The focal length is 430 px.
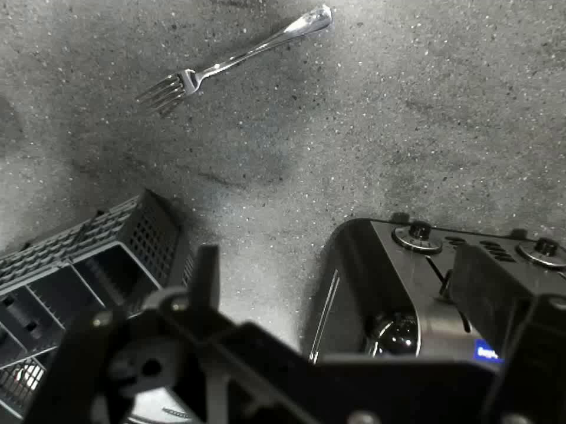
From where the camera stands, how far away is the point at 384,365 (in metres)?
0.096

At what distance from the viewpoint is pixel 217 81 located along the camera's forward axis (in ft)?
1.381

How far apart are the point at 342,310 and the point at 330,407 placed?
1.192ft

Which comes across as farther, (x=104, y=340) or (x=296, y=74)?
(x=296, y=74)

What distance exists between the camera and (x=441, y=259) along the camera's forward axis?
44.0 cm

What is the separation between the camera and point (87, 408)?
0.078 meters

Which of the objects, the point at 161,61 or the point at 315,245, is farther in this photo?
the point at 315,245

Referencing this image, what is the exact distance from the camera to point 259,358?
0.087 metres

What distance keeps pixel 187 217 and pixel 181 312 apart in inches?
15.31

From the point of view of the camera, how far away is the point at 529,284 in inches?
16.43

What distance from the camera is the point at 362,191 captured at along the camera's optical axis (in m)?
0.489

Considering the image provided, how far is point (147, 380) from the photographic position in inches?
4.38

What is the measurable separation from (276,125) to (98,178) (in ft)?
0.657

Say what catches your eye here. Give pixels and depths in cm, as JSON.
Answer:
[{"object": "grey counter", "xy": [285, 171], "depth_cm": 47.0}, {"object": "toaster", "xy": [385, 288], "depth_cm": 37.1}, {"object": "cutlery holder", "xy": [50, 265], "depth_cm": 36.6}, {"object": "fork", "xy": [238, 58], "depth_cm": 41.2}]

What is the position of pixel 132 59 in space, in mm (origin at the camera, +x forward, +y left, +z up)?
(406, 144, 146)

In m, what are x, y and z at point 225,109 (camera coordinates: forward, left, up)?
(0.434, 0.058, 0.104)

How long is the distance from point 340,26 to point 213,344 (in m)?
0.380

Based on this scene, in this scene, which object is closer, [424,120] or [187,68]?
[187,68]
